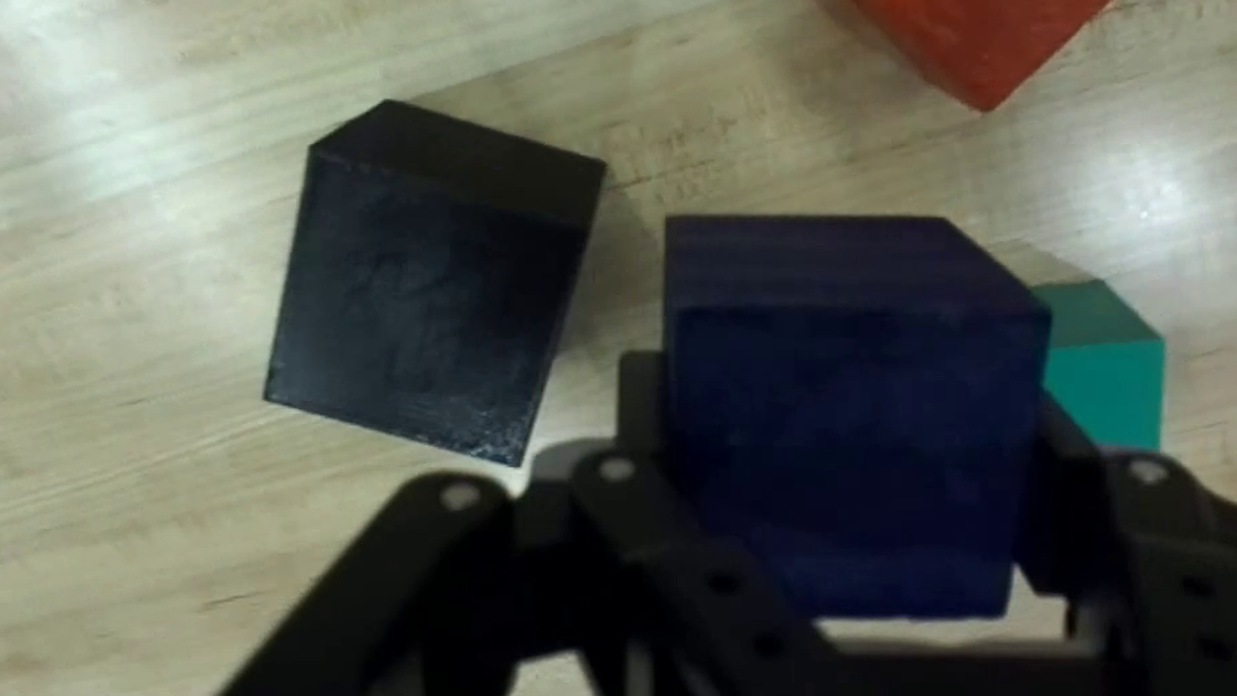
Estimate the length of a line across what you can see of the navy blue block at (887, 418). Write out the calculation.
Real size ≈ 5.1 cm
Edges: (663, 415), (1035, 420)
Size in the image = √((1035 - 663)² + (420 - 415)²) = 372 px
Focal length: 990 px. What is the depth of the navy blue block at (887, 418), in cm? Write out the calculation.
Depth = focal length · real size / size in the image = 990 · 5.1 / 372 = 13.6 cm
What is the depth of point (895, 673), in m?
0.09
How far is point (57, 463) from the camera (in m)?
0.33
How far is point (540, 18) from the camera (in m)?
0.27
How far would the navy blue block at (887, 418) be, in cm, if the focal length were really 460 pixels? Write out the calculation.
Depth = focal length · real size / size in the image = 460 · 5.1 / 372 = 6.3 cm
